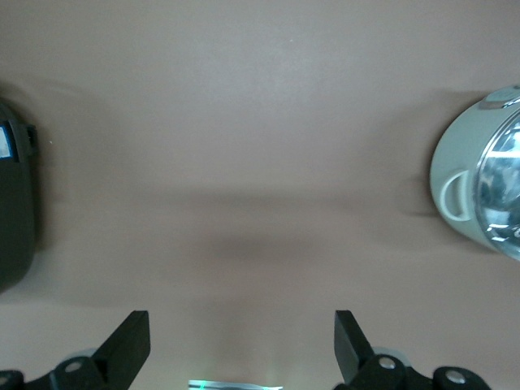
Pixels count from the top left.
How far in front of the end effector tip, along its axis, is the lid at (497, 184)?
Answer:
The axial distance from the jaws to the lid at (497, 184) is 25.6 centimetres.
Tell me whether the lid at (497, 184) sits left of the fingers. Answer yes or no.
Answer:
no
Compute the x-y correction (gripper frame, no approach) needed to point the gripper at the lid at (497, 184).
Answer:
In the tool frame, pointing the fingers straight at the lid at (497, 184) calls for a shift of 32.2 centimetres right and 5.8 centimetres up.
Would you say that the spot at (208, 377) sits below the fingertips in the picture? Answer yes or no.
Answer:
Yes.
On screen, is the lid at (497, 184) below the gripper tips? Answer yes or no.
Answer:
No.
